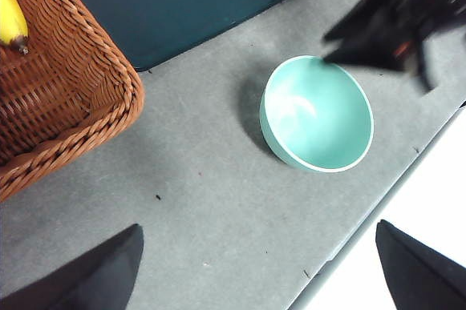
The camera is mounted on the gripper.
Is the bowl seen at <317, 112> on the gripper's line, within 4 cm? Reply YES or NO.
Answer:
NO.
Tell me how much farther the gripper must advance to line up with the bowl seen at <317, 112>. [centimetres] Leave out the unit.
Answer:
29.2
